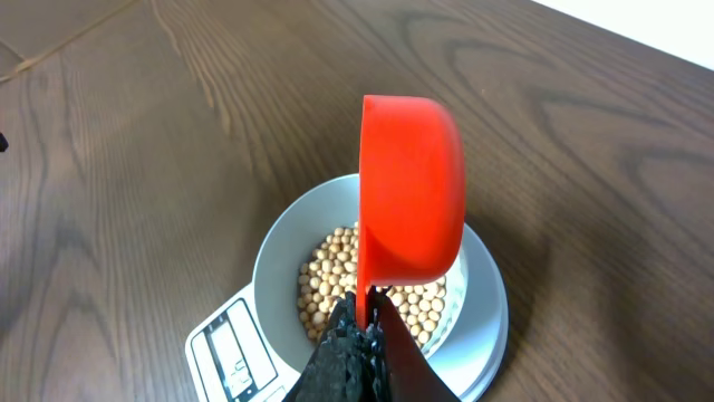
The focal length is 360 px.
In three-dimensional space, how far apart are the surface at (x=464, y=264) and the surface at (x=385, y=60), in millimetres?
294 millimetres

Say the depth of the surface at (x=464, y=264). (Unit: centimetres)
18.0 centimetres

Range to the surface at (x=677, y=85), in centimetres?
28.9 centimetres

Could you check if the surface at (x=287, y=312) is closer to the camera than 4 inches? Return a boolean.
false

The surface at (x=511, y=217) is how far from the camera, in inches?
10.7 inches

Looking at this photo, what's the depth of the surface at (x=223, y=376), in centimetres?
25.4 centimetres

